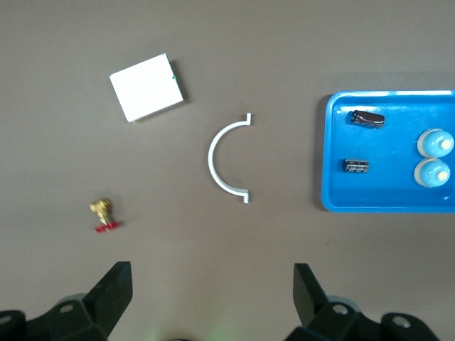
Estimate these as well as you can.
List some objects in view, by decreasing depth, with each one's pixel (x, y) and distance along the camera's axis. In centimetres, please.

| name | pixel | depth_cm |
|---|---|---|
| brass valve | [102, 207] | 64.1 |
| blue plastic tray | [389, 185] | 63.1 |
| white curved handle | [243, 192] | 62.3 |
| black cylindrical capacitor | [348, 165] | 60.0 |
| light blue bottle | [431, 172] | 59.1 |
| black cylindrical capacitor | [368, 119] | 58.2 |
| light blue bottle | [434, 143] | 58.0 |
| white box | [143, 89] | 57.7 |

